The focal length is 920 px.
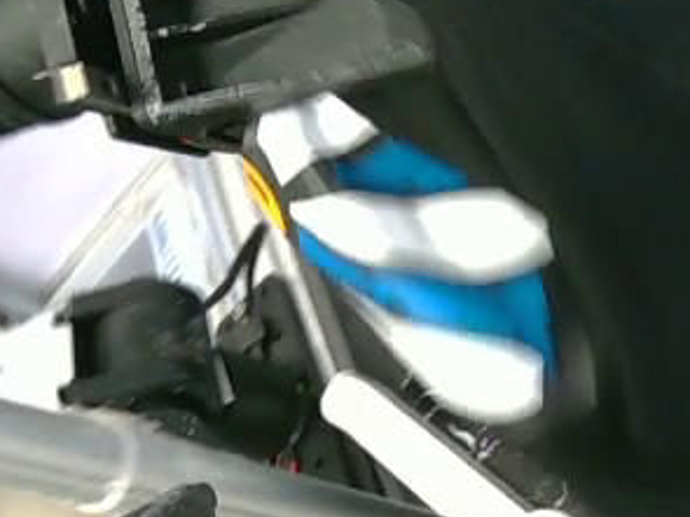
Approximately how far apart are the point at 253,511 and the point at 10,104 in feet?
0.465

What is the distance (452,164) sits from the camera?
256mm

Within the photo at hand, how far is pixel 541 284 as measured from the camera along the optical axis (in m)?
0.257

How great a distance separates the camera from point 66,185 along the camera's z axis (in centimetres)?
82.8

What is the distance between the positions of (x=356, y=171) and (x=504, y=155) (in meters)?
0.044

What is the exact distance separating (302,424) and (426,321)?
32.0cm

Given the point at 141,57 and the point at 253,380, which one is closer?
the point at 141,57

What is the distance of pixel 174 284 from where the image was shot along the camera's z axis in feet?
1.699

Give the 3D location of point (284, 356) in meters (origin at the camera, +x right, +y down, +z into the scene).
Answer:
(-0.038, 0.065, 0.605)

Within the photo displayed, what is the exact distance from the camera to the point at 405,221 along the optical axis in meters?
0.262

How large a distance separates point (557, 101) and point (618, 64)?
0.021 meters

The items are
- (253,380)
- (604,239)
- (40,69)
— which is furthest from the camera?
(253,380)

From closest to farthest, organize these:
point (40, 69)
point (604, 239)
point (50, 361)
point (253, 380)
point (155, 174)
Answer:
point (604, 239) → point (40, 69) → point (50, 361) → point (253, 380) → point (155, 174)

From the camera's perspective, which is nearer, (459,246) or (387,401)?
(459,246)

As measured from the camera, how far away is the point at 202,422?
501 millimetres

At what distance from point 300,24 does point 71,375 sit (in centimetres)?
28.4

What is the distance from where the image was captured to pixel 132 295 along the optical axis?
509mm

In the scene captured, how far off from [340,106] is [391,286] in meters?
0.053

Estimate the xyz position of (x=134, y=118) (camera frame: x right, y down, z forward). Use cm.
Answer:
(-5.7, -3.8, 27.1)

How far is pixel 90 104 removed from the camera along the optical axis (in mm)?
268

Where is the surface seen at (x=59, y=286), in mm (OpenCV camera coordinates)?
(-255, 29, 879)

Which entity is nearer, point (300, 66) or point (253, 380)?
point (300, 66)

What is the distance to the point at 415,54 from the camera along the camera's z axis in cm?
25.2
